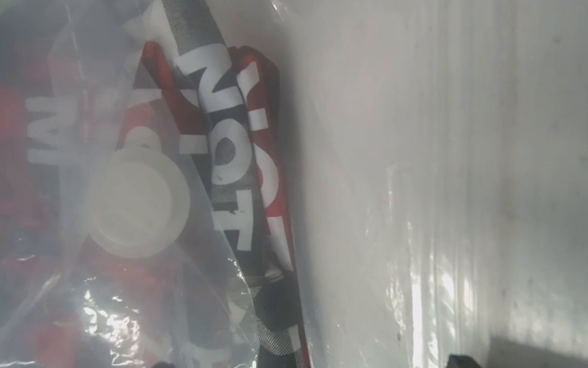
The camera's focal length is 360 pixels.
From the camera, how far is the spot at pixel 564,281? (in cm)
Somewhere near 8 cm.
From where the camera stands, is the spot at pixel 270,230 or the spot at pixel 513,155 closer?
the spot at pixel 513,155
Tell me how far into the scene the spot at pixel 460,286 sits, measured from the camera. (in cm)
10 cm from the camera.
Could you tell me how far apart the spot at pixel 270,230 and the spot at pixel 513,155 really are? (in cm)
roughly 9 cm
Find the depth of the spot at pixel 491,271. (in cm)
9 cm, roughly.
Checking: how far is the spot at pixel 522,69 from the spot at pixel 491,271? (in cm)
4 cm or so.
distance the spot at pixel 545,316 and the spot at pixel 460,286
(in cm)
Just about 2 cm.
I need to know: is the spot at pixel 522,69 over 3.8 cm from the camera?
yes
